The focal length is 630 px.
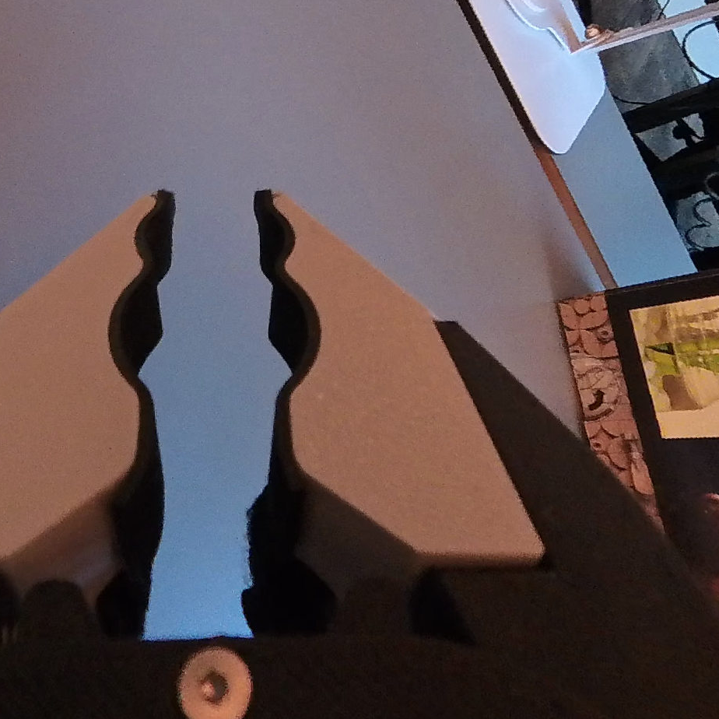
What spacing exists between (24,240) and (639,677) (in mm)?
151

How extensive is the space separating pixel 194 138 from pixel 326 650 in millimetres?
179

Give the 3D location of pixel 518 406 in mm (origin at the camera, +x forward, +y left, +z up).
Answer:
(89, -19, -5)

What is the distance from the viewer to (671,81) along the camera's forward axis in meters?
3.599

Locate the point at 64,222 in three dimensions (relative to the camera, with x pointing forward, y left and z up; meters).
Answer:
(0.159, 0.083, 0.039)

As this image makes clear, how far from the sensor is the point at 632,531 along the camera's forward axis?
7.8 centimetres

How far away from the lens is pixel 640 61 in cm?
327.6

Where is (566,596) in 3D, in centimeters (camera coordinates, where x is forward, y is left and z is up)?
(7.1, -1.8, -2.1)

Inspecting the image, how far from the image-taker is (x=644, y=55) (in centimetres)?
335.7

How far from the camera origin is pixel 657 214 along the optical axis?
548mm

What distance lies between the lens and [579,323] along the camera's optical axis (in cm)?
37.6

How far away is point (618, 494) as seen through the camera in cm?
8.1

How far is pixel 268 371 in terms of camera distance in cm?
21.2

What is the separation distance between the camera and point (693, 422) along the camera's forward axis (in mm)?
350

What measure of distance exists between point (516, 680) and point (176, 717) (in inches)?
1.08
